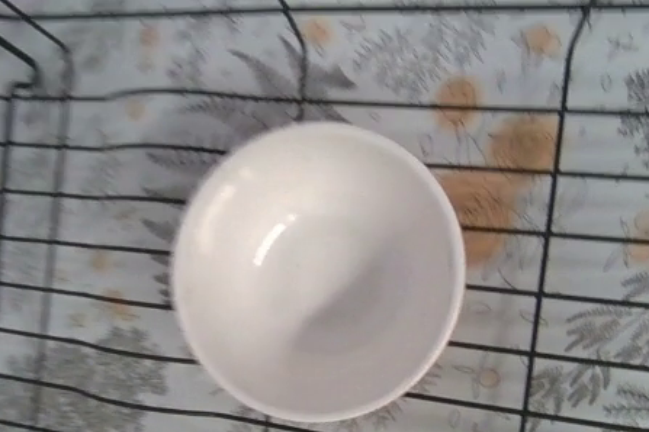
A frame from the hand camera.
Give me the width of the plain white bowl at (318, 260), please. 0.116 m
